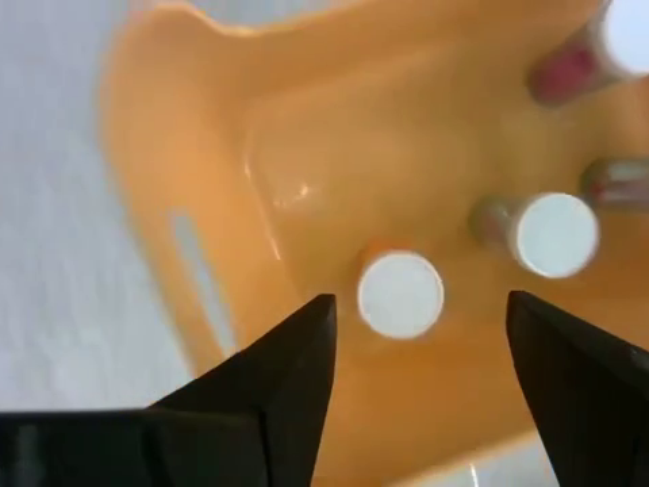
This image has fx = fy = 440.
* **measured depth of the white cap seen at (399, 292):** 5.0 inches.
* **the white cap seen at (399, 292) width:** 1.0 inches.
